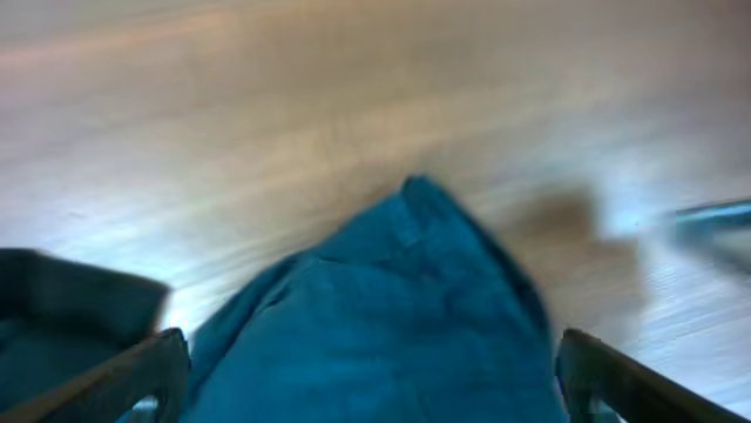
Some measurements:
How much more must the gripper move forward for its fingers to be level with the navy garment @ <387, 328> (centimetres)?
15.6 centimetres

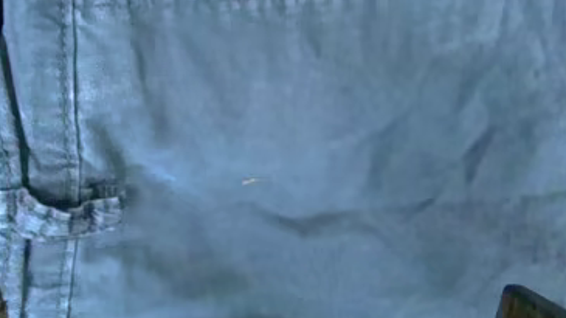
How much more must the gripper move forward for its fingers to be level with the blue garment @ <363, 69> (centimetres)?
14.2 centimetres

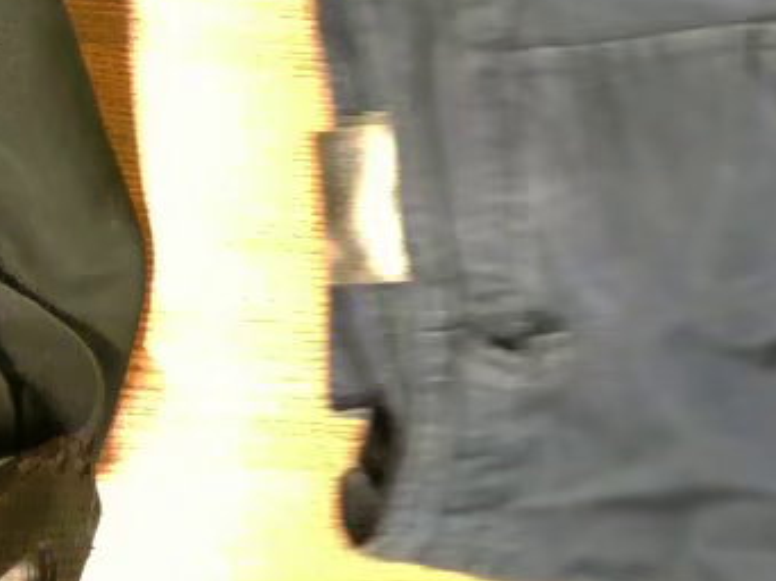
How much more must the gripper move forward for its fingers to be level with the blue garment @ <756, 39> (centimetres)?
16.1 centimetres

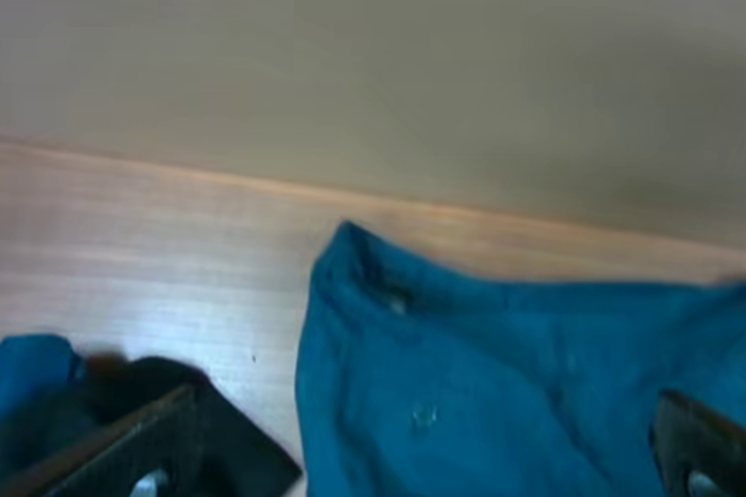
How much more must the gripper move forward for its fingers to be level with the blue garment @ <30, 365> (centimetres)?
15.5 centimetres

